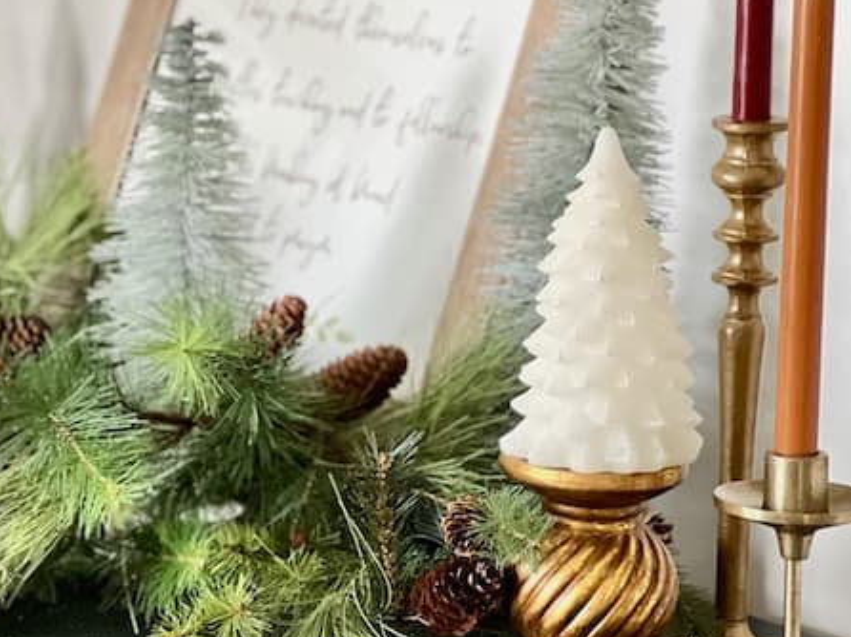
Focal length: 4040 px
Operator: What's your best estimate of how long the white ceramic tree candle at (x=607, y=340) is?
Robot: 0.14m
